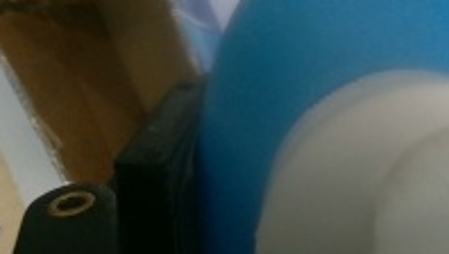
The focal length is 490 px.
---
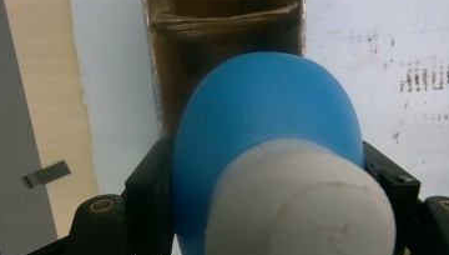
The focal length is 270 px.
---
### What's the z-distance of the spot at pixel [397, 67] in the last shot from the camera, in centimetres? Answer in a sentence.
Relative to the camera, the spot at pixel [397, 67] in the last shot sits at a depth of 35.4 cm.

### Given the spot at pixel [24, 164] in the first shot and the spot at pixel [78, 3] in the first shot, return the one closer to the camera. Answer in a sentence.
Of the spot at pixel [24, 164] in the first shot and the spot at pixel [78, 3] in the first shot, the shallower in depth is the spot at pixel [78, 3] in the first shot.

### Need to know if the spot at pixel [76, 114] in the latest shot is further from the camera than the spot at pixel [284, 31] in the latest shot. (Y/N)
Y

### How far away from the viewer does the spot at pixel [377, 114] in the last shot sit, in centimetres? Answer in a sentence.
The spot at pixel [377, 114] in the last shot sits 36.4 cm from the camera.

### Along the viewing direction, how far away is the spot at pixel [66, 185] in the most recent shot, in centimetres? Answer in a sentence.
The image puts the spot at pixel [66, 185] in the most recent shot at a depth of 39.2 cm.

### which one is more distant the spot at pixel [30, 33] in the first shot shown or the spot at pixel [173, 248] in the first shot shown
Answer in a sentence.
Comparing the spot at pixel [173, 248] in the first shot shown and the spot at pixel [30, 33] in the first shot shown, the more distant object is the spot at pixel [30, 33] in the first shot shown.

